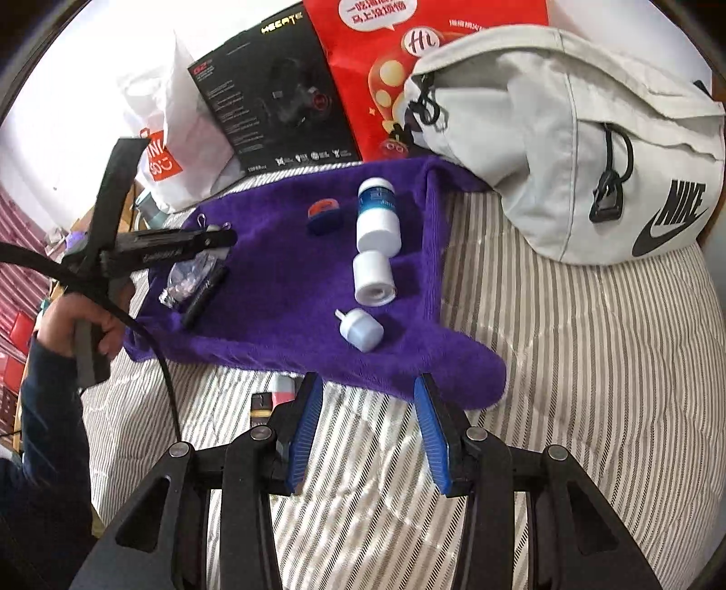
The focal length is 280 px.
* **the cap at (373, 276) → the stopper at (361, 329) length:** 1.5 inches
* **measured depth of the surface at (439, 379):** 5.9 inches
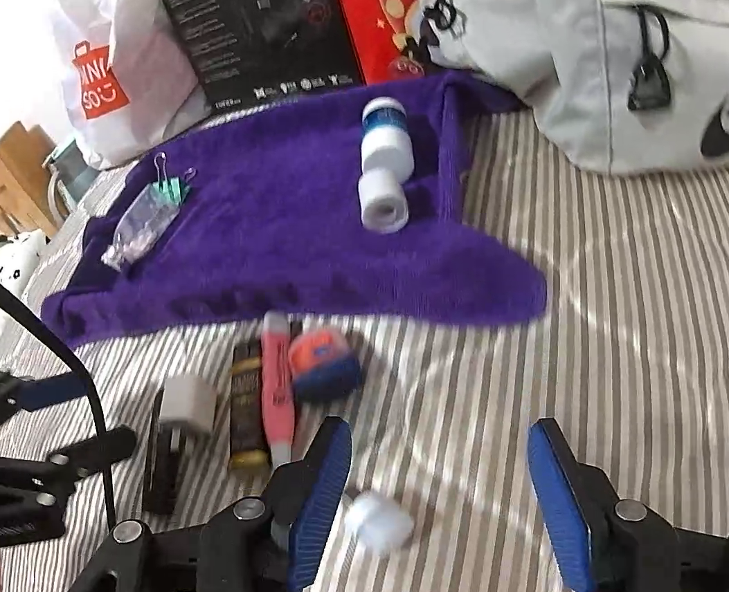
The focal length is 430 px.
* **the purple towel at (293, 236) → the surface at (125, 491) length:** 8.2 inches
* **measured depth of the box at (266, 14):** 14.3 inches
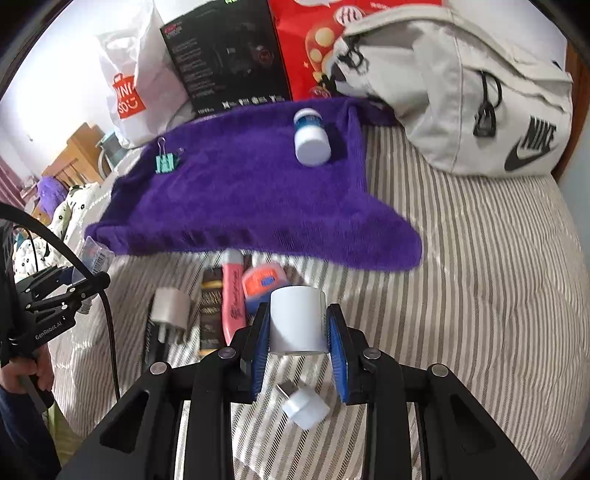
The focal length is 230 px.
* **the surface at (273, 58) → the surface at (112, 308) length:** 16.0 inches
* **measured depth of the surface at (300, 288):** 4.3 inches
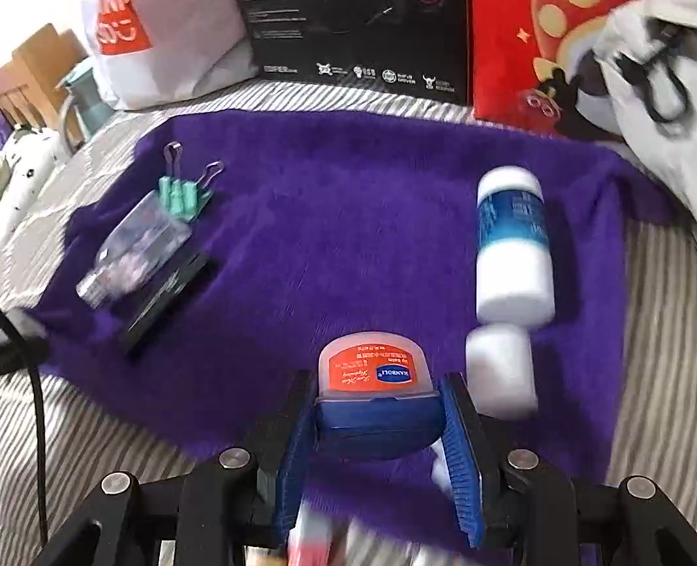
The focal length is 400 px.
* **the small white bottle at (502, 368) → the surface at (239, 447) length:** 4.1 inches
* **measured depth of the rounded blue balm jar at (374, 391):** 4.2 inches
